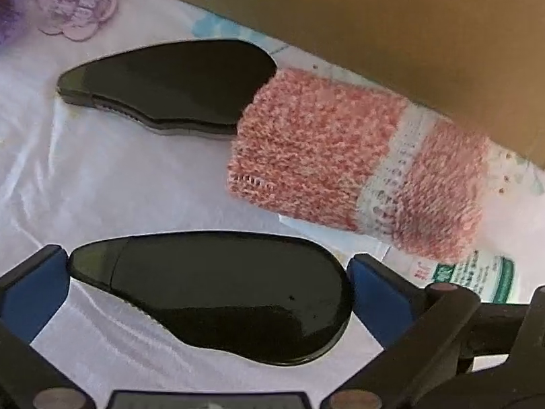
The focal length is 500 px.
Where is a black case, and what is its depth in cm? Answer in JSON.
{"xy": [219, 301], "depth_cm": 12.1}
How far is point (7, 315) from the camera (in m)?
0.095
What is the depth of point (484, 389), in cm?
5.4
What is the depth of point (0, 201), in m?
0.184
